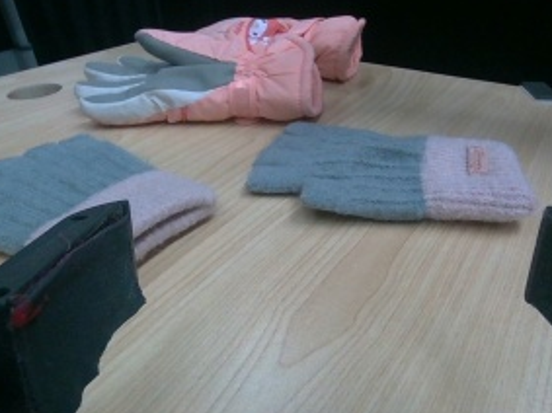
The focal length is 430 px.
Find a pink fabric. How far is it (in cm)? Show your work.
Pixel: (474, 182)
Edge pixels: (423, 177), (527, 181)
Apparent size = √((527 − 423)² + (181 − 177)²) = 104 px
True size ≈ 5.3 cm
Depth = focal length × true size ÷ apparent size = 430 × 5.3 ÷ 104 = 21.9 cm
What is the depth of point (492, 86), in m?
0.40
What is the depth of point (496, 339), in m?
0.16
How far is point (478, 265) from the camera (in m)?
0.20
